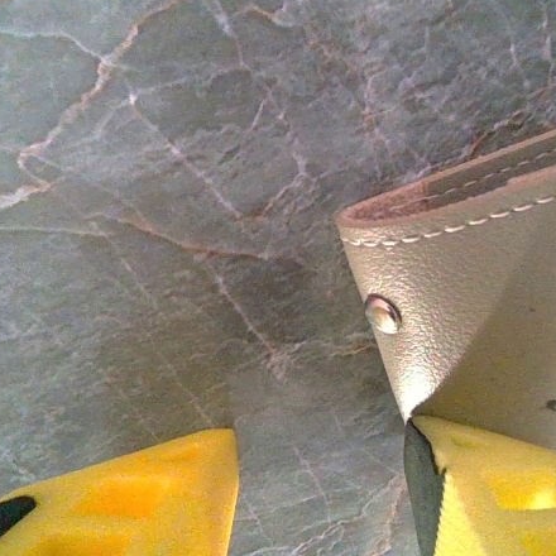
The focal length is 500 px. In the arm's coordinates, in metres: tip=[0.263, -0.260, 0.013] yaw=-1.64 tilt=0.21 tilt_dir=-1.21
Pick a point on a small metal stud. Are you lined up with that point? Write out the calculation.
Small metal stud: at (383, 314)
Where the gripper would land: (321, 429)
Gap right in the picture ~ 0.009 m
Gap up in the picture ~ 0.030 m
Picture right, in the arm's axes = (cos(yaw), sin(yaw)) = (cos(-1.64), sin(-1.64)) = (-0.069, -0.998)
Picture up, in the arm's axes = (-sin(yaw), cos(yaw)) = (0.998, -0.069)
Move = gap right * picture right + gap up * picture up = 0.009 * (-0.069, -0.998) + 0.030 * (0.998, -0.069) = (0.029, -0.011) m
Target = tip + move = (0.263, -0.260) + (0.029, -0.011) = (0.292, -0.271) m
Length of the move = sqrt(0.029**2 + (-0.011)**2) = 0.031 m
Lined up (within 0.02 m)? 0.031 >= 0.02, so no
